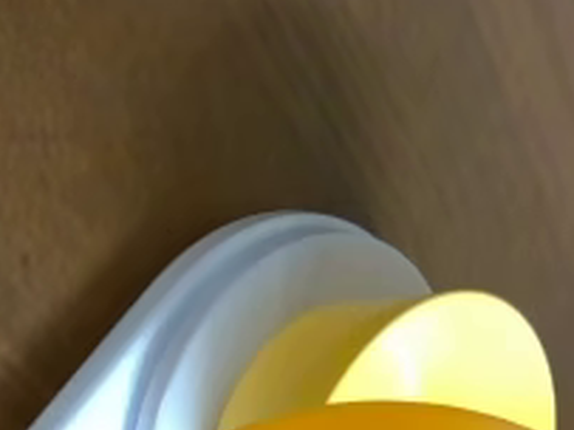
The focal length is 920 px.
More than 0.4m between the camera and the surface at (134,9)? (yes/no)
no

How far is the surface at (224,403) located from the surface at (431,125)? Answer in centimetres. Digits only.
16.9

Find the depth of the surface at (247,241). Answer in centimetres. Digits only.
29.6

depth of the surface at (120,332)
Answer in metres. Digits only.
0.274

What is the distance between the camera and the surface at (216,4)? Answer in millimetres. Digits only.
309

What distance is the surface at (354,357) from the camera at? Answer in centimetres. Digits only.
24.9

